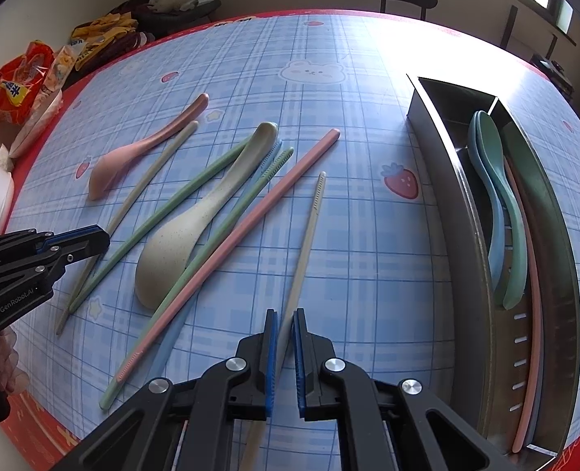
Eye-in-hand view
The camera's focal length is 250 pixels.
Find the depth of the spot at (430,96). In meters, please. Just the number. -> 0.155
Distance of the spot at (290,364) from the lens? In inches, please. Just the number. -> 4.7
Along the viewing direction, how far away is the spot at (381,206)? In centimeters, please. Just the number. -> 14.8
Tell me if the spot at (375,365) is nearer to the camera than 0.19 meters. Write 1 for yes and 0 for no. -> 1
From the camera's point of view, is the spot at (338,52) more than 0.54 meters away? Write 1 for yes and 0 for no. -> 0
